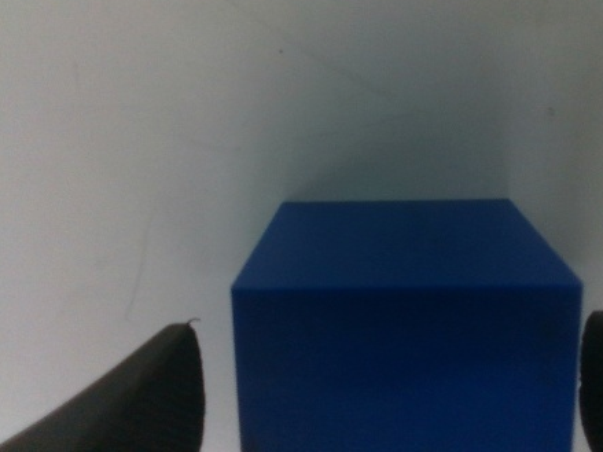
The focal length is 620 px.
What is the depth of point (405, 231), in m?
0.125
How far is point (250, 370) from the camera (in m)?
0.099
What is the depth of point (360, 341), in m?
0.098
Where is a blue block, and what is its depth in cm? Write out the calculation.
Position in the image: (408, 298)
Opposite edges: (234, 326), (578, 326)
Apparent size = 578 - 234 = 344 px
Physical size ≈ 5.5 cm
Depth = focal length · physical size / apparent size = 620 · 5.5 / 344 = 9.9 cm
